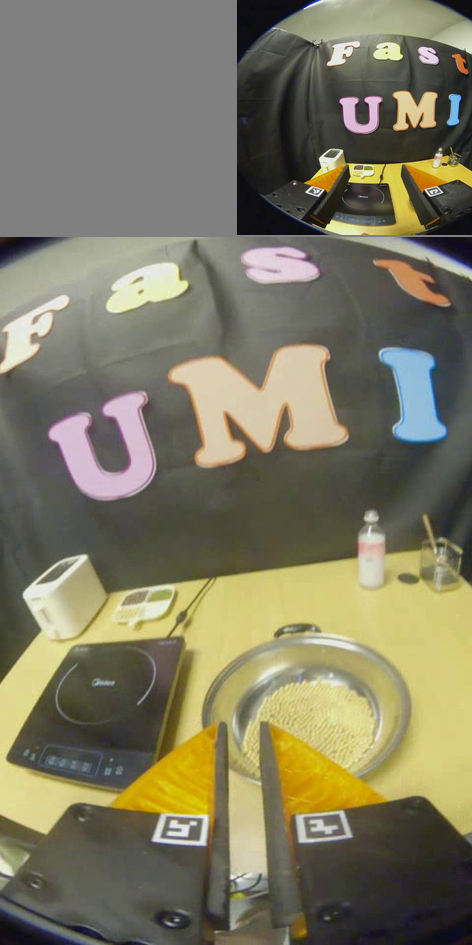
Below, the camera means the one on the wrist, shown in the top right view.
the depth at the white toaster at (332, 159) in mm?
591
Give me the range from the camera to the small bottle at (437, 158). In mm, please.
498
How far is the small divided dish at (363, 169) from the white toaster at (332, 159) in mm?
246
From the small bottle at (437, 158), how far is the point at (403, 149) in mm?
284
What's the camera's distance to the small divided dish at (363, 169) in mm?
660
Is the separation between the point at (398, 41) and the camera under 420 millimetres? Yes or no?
No.
